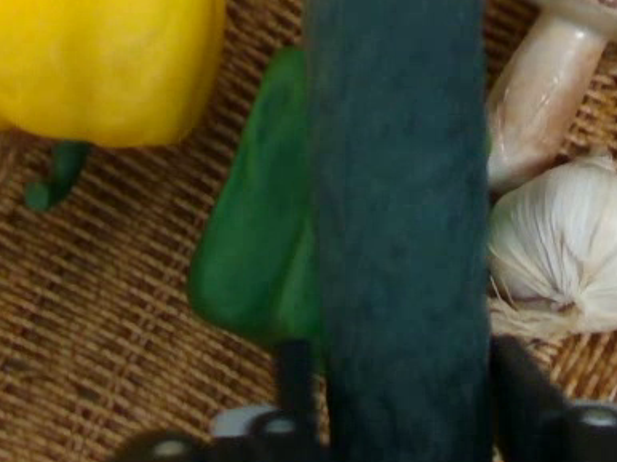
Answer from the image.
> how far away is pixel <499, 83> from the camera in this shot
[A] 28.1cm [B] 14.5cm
A
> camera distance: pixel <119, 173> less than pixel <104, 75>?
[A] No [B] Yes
A
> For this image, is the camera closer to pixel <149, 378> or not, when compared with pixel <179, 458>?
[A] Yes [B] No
B
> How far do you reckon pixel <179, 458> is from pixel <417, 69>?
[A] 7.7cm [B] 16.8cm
A
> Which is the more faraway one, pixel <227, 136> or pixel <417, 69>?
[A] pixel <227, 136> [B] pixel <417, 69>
A
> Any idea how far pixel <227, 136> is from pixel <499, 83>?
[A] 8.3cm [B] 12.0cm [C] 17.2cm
A
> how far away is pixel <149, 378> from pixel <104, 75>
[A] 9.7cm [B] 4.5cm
A
